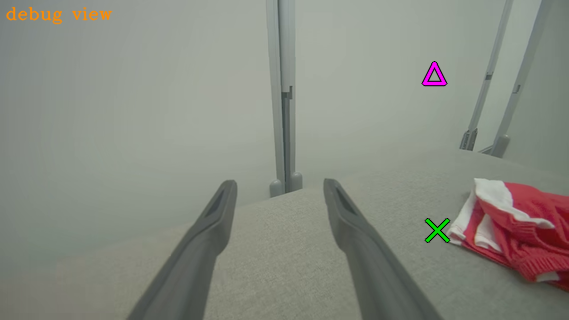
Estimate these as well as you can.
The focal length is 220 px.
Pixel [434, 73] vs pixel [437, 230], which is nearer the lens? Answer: Pixel [437, 230]
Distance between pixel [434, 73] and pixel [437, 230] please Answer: About 77 cm
